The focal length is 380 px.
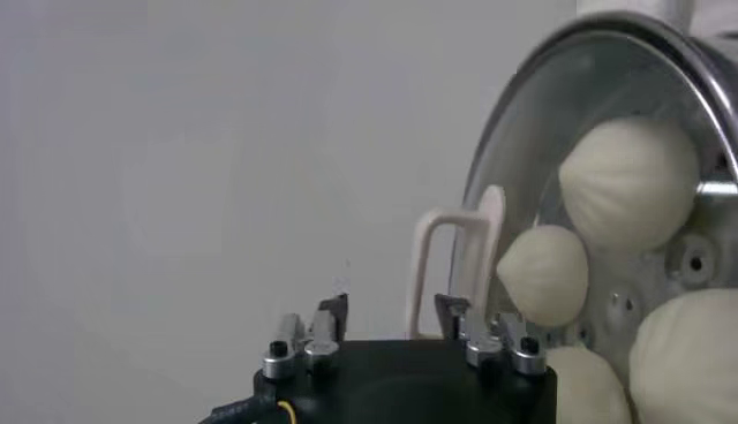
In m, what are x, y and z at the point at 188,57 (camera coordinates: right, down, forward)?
(-0.242, -0.208, 0.493)

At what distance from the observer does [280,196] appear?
514 mm

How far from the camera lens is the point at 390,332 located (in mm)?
542

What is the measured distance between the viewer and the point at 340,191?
1.692 feet

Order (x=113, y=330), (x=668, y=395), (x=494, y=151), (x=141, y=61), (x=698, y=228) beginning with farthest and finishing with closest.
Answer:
(x=113, y=330)
(x=141, y=61)
(x=494, y=151)
(x=698, y=228)
(x=668, y=395)

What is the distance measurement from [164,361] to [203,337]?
0.07 meters

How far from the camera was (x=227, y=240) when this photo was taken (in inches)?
20.43

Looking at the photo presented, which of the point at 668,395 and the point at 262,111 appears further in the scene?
the point at 262,111

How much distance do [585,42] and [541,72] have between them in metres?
0.04

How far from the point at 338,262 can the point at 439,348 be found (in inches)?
14.50

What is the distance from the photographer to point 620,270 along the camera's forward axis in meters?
0.23

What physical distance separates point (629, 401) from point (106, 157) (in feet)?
2.02

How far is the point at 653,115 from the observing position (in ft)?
0.73

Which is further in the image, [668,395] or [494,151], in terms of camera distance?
[494,151]

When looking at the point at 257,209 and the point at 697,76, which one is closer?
the point at 697,76

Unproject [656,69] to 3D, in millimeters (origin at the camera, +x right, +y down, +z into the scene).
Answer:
(164, -84, 216)

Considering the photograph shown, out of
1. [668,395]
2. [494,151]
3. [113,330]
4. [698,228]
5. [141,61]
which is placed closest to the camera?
[668,395]

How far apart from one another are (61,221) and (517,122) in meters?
0.59

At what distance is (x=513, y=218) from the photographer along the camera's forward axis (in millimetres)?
330

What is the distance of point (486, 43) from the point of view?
1.634 feet

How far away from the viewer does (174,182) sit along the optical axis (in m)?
0.51

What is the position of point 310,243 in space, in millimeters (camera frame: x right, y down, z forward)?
(-85, 39, 523)

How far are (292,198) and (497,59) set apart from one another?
332 millimetres
